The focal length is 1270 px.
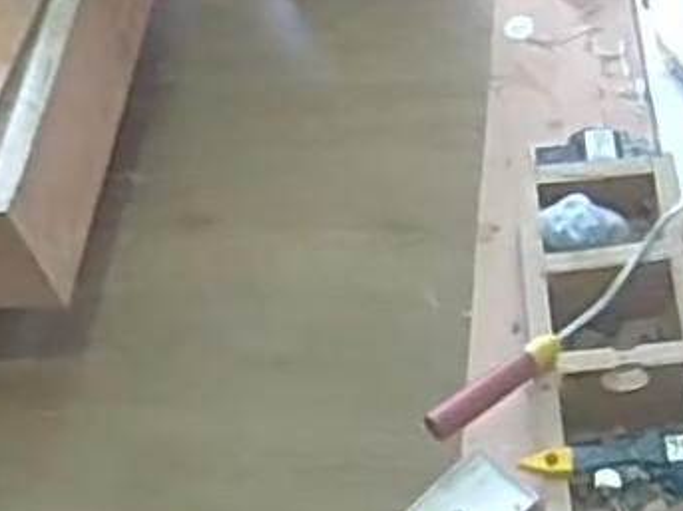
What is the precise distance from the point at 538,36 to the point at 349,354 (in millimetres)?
669

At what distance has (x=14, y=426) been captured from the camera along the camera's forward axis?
71.98 inches

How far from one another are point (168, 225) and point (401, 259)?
35.5 centimetres

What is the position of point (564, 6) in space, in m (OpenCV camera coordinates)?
(0.234, -0.262, 1.312)

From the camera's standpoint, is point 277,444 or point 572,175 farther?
point 277,444

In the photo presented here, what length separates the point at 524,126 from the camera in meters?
1.228

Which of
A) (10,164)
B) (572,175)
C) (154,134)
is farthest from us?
(154,134)

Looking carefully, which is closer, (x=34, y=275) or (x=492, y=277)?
(x=492, y=277)

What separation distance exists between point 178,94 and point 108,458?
588mm

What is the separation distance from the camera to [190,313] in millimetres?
1888

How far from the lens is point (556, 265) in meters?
1.029

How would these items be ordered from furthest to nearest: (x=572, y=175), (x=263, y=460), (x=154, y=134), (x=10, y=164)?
1. (x=154, y=134)
2. (x=263, y=460)
3. (x=10, y=164)
4. (x=572, y=175)

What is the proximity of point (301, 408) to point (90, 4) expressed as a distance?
60.7cm

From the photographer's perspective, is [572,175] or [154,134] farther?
[154,134]

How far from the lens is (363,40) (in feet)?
6.689

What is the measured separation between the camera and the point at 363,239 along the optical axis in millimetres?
1908

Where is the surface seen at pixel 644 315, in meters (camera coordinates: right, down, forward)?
(0.258, 0.051, 1.061)

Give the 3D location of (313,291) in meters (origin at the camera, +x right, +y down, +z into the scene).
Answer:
(-0.038, 0.052, 1.882)

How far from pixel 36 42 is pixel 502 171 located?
69.4 centimetres

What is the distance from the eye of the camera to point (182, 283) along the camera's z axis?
1.909 m

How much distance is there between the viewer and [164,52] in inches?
81.30

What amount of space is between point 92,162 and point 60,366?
0.328 meters

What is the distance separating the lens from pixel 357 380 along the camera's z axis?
5.926 feet
